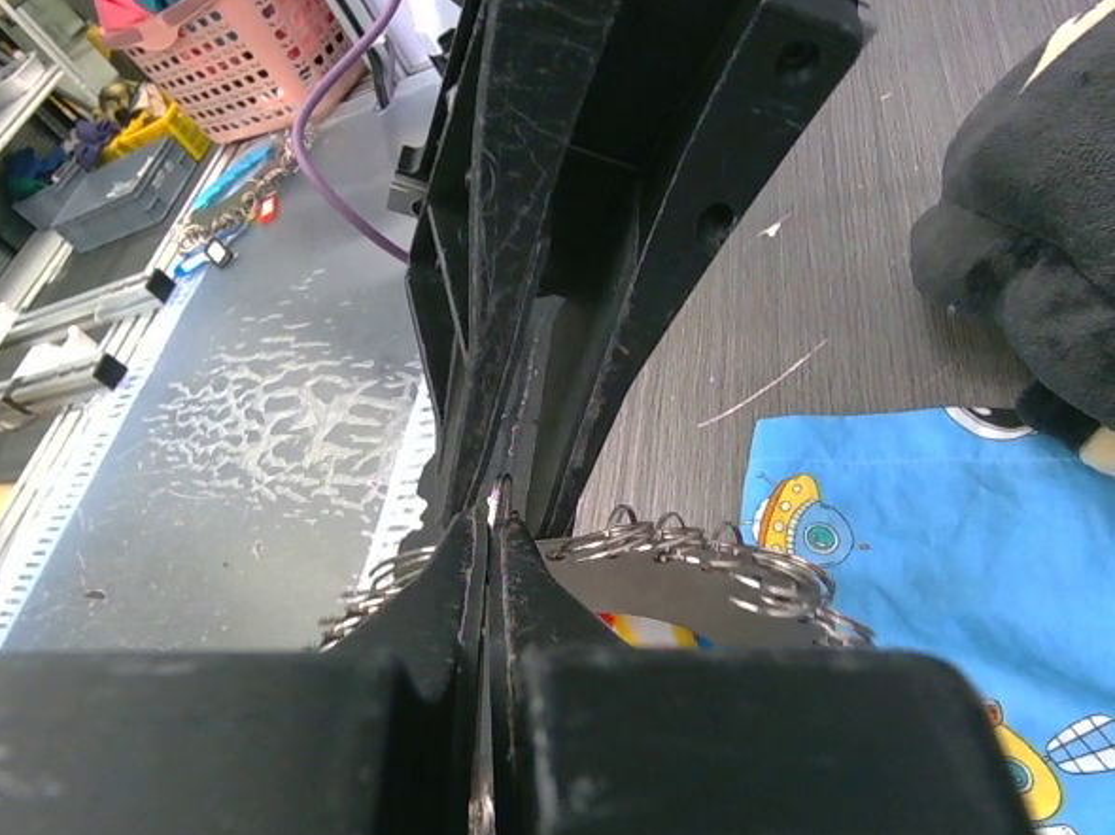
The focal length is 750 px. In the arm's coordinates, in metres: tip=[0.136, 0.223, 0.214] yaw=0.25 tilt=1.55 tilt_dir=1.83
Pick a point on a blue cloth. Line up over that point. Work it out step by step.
Blue cloth: at (960, 529)
Going straight down, the gripper lands at: (704, 779)
Offset right in the picture ≈ 0.121 m
Offset up in the picture ≈ 0.083 m
Picture right, in the arm's axes = (cos(yaw), sin(yaw)) = (cos(0.25), sin(0.25)) = (0.969, 0.247)
Picture up, in the arm's axes = (-sin(yaw), cos(yaw)) = (-0.247, 0.969)
Move = offset right × picture right + offset up × picture up = 0.121 × (0.969, 0.247) + 0.083 × (-0.247, 0.969) = (0.097, 0.110) m
New position = tip + move = (0.136, 0.223) + (0.097, 0.110) = (0.233, 0.333) m
Length of the move = √(0.097² + 0.110²) = 0.147 m
Lined up already (within 0.02 m)? 0.147 ≥ 0.02, so no
